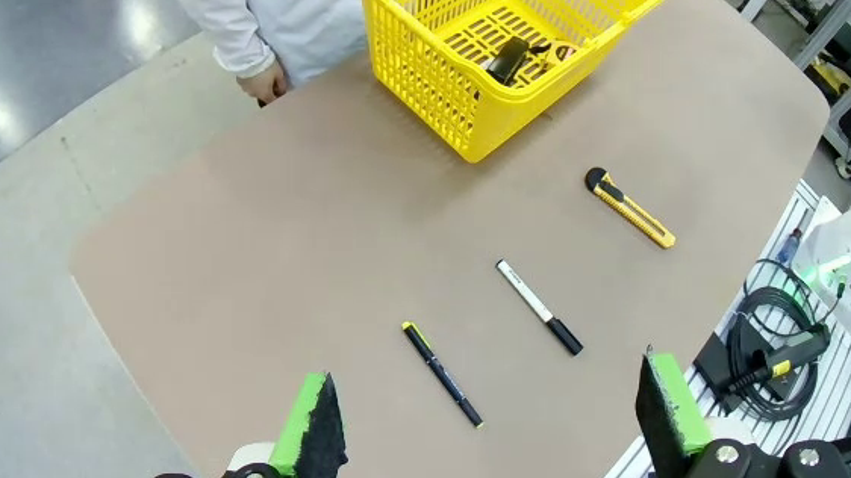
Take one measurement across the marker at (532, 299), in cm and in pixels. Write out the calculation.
True span ≈ 13.7 cm
Endpoints: (498, 261), (578, 351)
Span in the image = sqrt((578 - 498)^2 + (351 - 261)^2) = 120 px
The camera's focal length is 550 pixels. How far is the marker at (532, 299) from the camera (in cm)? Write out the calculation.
Depth = focal length * true span / span in the image = 550 * 13.7 / 120 = 62.8 cm
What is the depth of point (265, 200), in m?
0.607
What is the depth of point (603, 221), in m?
0.674
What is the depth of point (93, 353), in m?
1.250
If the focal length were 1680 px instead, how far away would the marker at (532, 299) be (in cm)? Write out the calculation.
Depth = focal length * true span / span in the image = 1680 * 13.7 / 120 = 191.8 cm
